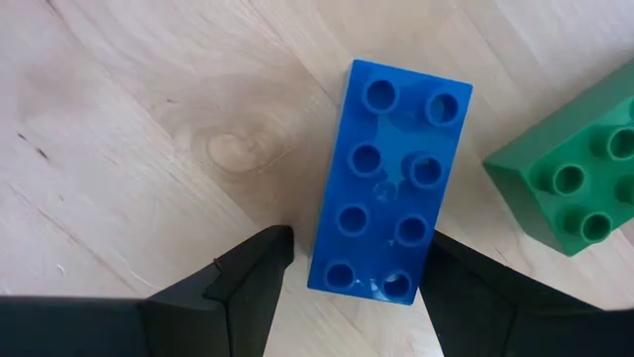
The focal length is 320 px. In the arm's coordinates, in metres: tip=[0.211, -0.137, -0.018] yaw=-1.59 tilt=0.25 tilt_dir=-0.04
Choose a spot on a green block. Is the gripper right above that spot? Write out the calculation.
Green block: at (575, 173)
Spot straight below the gripper: (349, 237)
Gap right in the image ≈ 0.060 m
Gap up in the image ≈ 0.024 m
Image right, in the arm's axes = (cos(yaw), sin(yaw)) = (cos(-1.59), sin(-1.59)) = (-0.019, -1.000)
Image up, in the arm's axes = (-sin(yaw), cos(yaw)) = (1.000, -0.019)
Move = gap right × image right + gap up × image up = 0.060 × (-0.019, -1.000) + 0.024 × (1.000, -0.019) = (0.023, -0.060) m
New position = tip + move = (0.211, -0.137) + (0.023, -0.060) = (0.234, -0.197) m
Length of the move = √(0.023² + (-0.060)²) = 0.064 m
Lined up (within 0.02 m)? 0.064 ≥ 0.02, so no
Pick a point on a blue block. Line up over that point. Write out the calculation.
Blue block: at (388, 223)
Spot straight below the gripper: (349, 237)
Gap right in the image ≈ 0.009 m
Gap up in the image ≈ 0.011 m
Image right, in the arm's axes = (cos(yaw), sin(yaw)) = (cos(-1.59), sin(-1.59)) = (-0.019, -1.000)
Image up, in the arm's axes = (-sin(yaw), cos(yaw)) = (1.000, -0.019)
Move = gap right × image right + gap up × image up = 0.009 × (-0.019, -1.000) + 0.011 × (1.000, -0.019) = (0.011, -0.009) m
New position = tip + move = (0.211, -0.137) + (0.011, -0.009) = (0.222, -0.146) m
Length of the move = √(0.011² + (-0.009)²) = 0.014 m
Lined up before the move (within 0.02 m)? 0.014 < 0.02, so yes
